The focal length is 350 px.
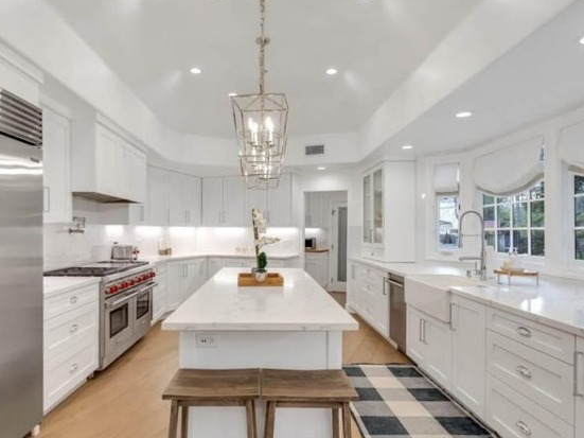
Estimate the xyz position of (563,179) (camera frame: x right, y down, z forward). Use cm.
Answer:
(233, -34, 320)

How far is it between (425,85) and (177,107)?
2.95 meters

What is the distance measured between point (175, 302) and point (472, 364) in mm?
4157

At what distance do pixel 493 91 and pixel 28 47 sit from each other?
320cm

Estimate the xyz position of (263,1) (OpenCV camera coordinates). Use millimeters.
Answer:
(-193, -1422, 2300)

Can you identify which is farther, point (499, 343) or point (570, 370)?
point (499, 343)

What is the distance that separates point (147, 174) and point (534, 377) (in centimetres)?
496

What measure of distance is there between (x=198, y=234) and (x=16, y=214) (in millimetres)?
4695

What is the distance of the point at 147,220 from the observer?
16.7 feet

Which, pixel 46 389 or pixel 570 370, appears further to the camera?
pixel 46 389

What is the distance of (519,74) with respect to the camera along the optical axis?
2.37m

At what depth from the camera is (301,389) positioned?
1.60m

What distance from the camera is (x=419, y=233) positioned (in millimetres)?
4835

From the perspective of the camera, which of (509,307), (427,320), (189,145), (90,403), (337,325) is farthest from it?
(189,145)

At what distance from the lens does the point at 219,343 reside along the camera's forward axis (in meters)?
1.86

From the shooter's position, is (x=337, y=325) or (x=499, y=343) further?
(x=499, y=343)

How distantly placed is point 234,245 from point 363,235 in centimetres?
238

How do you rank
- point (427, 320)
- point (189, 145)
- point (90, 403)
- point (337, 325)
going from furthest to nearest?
point (189, 145) → point (427, 320) → point (90, 403) → point (337, 325)

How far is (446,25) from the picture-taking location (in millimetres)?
2631

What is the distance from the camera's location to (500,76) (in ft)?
7.87

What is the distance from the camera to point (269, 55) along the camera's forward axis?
319 centimetres

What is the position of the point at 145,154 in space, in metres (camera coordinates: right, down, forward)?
(-2.01, -0.88, 4.69)

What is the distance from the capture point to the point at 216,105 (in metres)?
4.42
